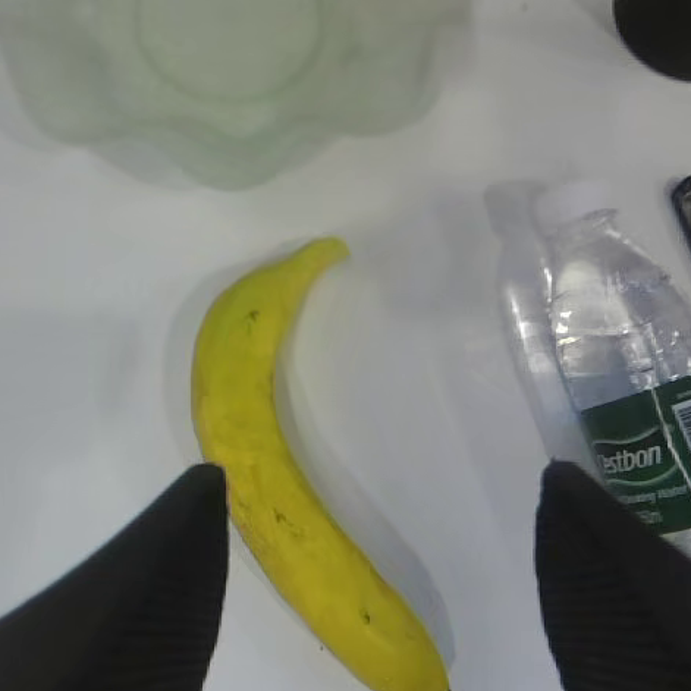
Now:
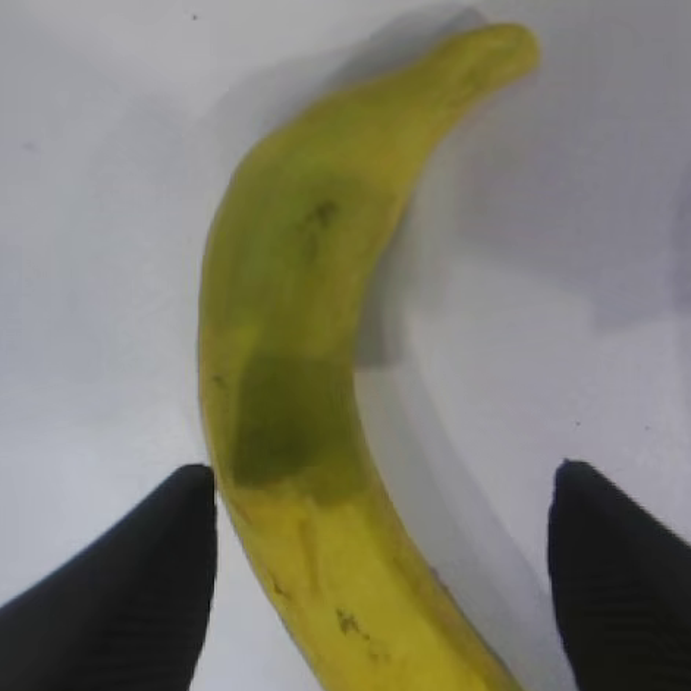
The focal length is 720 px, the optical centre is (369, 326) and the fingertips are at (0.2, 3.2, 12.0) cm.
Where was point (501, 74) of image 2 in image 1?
[331, 256]
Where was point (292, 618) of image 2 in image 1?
[249, 520]
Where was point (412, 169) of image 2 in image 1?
[294, 298]
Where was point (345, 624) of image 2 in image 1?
[278, 517]
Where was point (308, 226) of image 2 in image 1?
[246, 320]
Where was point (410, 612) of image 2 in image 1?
[314, 512]
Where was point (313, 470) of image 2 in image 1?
[255, 436]
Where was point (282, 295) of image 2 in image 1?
[235, 352]
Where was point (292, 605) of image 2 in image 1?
[249, 512]
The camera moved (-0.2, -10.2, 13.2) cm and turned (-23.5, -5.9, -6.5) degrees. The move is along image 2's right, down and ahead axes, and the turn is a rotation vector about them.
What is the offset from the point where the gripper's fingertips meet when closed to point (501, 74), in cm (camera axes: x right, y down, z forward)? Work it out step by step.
Same point in image 1: (331, 256)
Lens distortion: small
Corrected for the turn = (331, 256) rotated by (23.5, 5.9, 6.5) degrees = (434, -74)
Disparity in y = -74 − 74 = -148 px
Pixels from centre = -74 − 326 = -400 px
Depth = (focal length × move down − pixels from centre × move ahead) ÷ disparity = (720 × (-10.2) − (-400) × 13.2) ÷ (-148) = (-7344 − (-5280)) ÷ (-148) = -2064 ÷ (-148) = 13.9 cm
Right of the camera = (x − centre x) × depth ÷ focal length = (501 − 369) × 13.9 ÷ 720 = 2.5 cm
Down from the camera = (y − centre y) × depth ÷ focal length = (74 − 326) × 13.9 ÷ 720 = -4.9 cm
Offset = (right, down, depth) − fingertips = (2.5, -4.9, 13.9) − (0.2, 3.2, 12.0) = (2.3, -8.1, 1.9) cm
Would the fingertips close on that exact spot? no
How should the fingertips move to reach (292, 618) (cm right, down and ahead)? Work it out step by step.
Same point in image 1: (249, 520)
Lens distortion: small
Corrected for the turn = (249, 520) rotated by (23.5, 5.9, 6.5) degrees = (323, 209)
Disparity in y = 209 − 618 = -409 px
Pixels from centre = 209 − 326 = -117 px
Depth = (focal length × move down − pixels from centre × move ahead) ÷ disparity = (720 × (-10.2) − (-117) × 13.2) ÷ (-409) = (-7344 − (-1544.4)) ÷ (-409) = -5799.6 ÷ (-409) = 14.2 cm
Right of the camera = (x − centre x) × depth ÷ focal length = (292 − 369) × 14.2 ÷ 720 = -1.5 cm
Down from the camera = (y − centre y) × depth ÷ focal length = (618 − 326) × 14.2 ÷ 720 = 5.8 cm
Offset = (right, down, depth) − fingertips = (-1.5, 5.8, 14.2) − (0.2, 3.2, 12.0) = (-1.7, 2.6, 2.2) cm
Would the fingertips close on that exact spot? no
